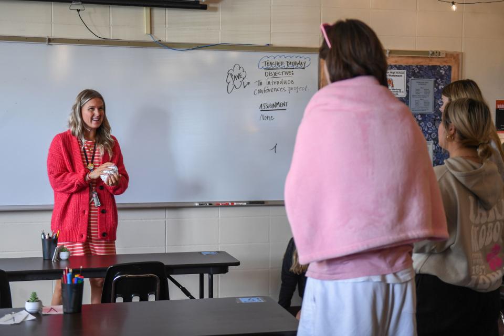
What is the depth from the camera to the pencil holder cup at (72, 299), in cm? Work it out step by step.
Edge pixels: (72, 283), (72, 314)
Physical size across the line of sight ≈ 10.4 cm
Size in pixels = 314 − 283 = 31 px
Focal length ≈ 540 px
Depth = focal length × physical size / size in pixels = 540 × 10.4 / 31 = 181.2 cm
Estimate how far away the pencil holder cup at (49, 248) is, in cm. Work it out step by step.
Edge pixels: (49, 238), (49, 260)
Physical size across the line of sight ≈ 12.4 cm
Size in pixels = 260 − 238 = 22 px
Depth = focal length × physical size / size in pixels = 540 × 12.4 / 22 = 304.4 cm
